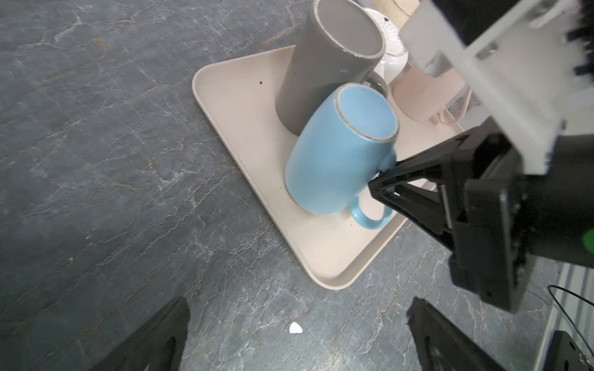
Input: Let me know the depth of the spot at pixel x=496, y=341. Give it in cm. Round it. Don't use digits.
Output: twenty-seven centimetres
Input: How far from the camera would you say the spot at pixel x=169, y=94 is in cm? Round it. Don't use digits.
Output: twenty-four centimetres
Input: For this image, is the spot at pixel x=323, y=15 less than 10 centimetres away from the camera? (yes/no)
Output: no
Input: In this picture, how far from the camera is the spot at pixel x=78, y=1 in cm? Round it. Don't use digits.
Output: twenty-four centimetres
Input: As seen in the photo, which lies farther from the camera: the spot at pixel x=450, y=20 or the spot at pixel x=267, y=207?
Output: the spot at pixel x=267, y=207
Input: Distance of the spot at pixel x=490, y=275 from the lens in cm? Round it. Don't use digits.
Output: ten centimetres
